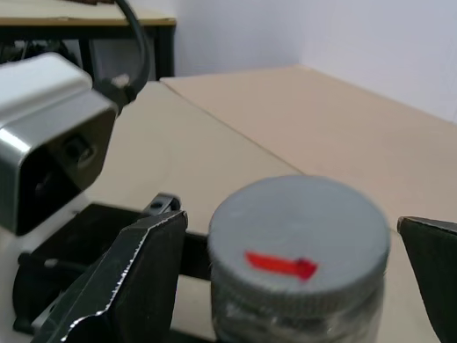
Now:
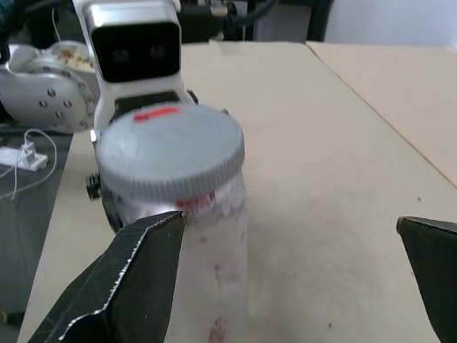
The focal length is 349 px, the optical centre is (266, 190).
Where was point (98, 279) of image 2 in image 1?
on the gripper
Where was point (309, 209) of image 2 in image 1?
hidden
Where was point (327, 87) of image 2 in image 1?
[203, 131]
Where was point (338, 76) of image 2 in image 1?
[210, 115]
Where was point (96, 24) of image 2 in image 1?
moved
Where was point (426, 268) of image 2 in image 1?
on the gripper
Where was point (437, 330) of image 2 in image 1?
on the gripper
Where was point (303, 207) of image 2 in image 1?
hidden
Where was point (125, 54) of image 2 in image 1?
moved
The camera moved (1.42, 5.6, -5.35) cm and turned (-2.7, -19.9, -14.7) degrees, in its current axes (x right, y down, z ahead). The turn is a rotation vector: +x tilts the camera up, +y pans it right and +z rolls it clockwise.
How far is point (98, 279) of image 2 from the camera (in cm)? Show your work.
Match in image 1: it moves with the camera, so can't triangulate
Depth: about 6.2 cm
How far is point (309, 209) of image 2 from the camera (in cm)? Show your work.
Match in image 1: hidden, so can't triangulate
Depth: about 31.5 cm
